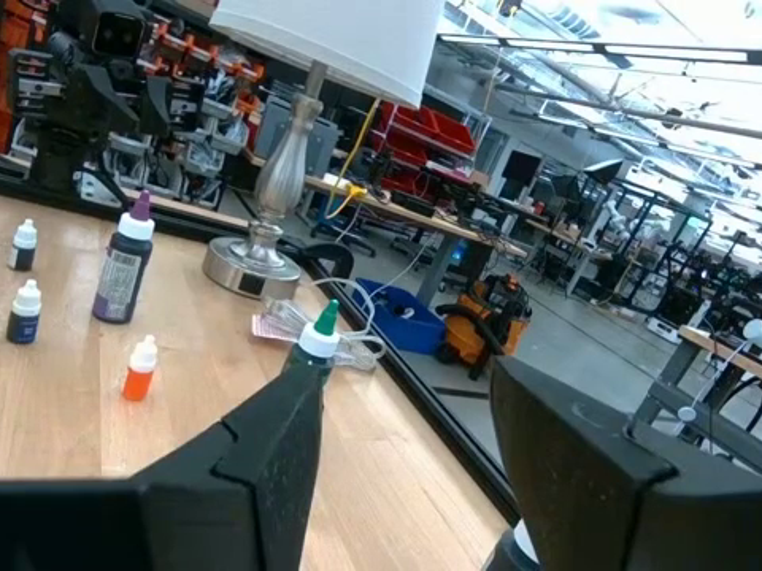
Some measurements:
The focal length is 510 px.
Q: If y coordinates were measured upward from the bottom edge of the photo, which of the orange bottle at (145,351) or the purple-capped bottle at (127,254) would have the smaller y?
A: the orange bottle
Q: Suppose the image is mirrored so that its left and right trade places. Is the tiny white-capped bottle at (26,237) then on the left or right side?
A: right
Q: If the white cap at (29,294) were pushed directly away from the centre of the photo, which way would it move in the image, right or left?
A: left
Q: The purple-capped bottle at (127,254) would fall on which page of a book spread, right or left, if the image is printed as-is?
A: left
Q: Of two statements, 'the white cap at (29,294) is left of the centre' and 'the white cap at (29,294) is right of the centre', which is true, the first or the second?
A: the first
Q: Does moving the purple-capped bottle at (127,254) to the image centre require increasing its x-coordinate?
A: yes
